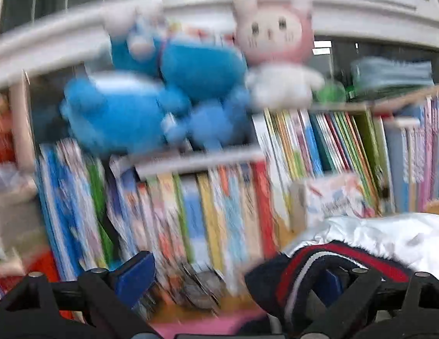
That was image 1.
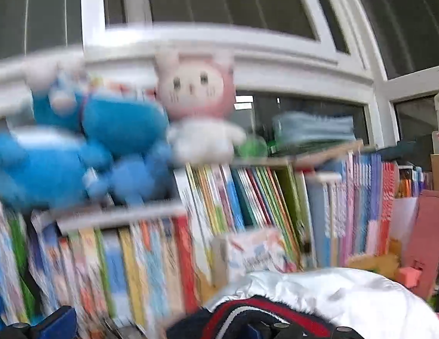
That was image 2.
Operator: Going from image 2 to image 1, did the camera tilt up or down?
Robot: down
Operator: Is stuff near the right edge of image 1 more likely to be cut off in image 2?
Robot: no
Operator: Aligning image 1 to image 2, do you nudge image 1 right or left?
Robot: left
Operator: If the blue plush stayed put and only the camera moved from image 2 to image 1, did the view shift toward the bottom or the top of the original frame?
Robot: the bottom
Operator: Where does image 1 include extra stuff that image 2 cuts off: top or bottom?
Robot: bottom
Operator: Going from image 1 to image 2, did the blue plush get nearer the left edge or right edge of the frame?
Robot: left edge
